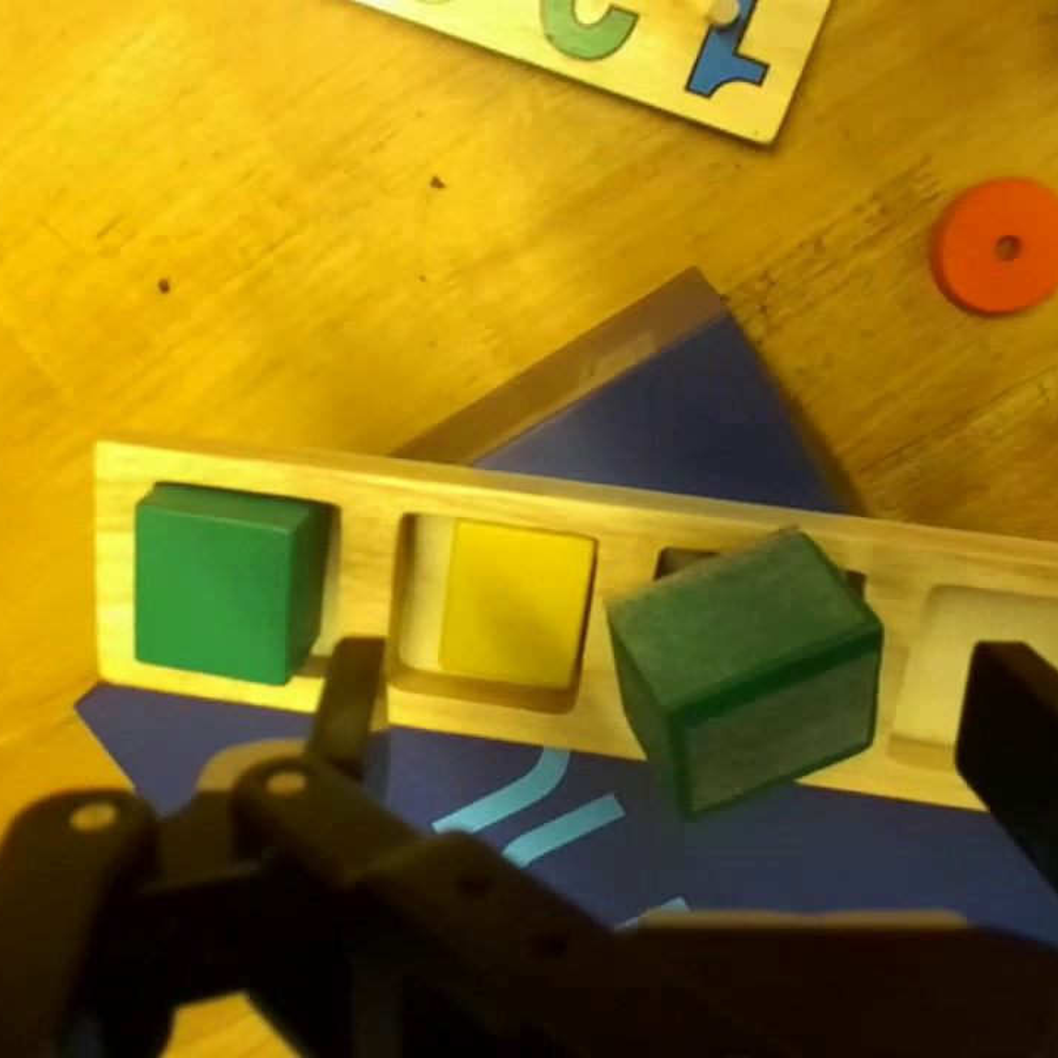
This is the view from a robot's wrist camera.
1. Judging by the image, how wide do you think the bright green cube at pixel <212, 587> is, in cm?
3.7 cm
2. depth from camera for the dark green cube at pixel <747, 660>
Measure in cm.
17.8 cm
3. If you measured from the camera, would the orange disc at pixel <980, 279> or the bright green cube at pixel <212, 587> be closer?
The bright green cube
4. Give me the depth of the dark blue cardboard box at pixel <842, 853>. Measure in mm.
235 mm
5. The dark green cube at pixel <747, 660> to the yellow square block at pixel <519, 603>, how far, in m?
0.052 m
